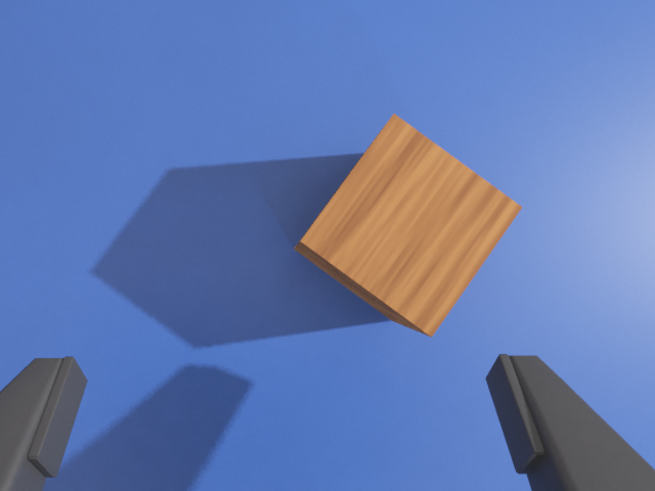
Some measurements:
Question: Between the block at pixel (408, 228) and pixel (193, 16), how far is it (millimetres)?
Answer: Approx. 111 mm

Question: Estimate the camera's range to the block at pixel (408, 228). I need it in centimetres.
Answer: Approx. 12.8 cm

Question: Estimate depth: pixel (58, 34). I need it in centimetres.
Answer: Approx. 16.1 cm

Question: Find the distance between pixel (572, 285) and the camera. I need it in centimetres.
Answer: Approx. 17.7 cm

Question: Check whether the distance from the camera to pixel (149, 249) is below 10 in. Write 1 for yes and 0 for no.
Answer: 1

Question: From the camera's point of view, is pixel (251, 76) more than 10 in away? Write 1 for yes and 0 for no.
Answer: 0

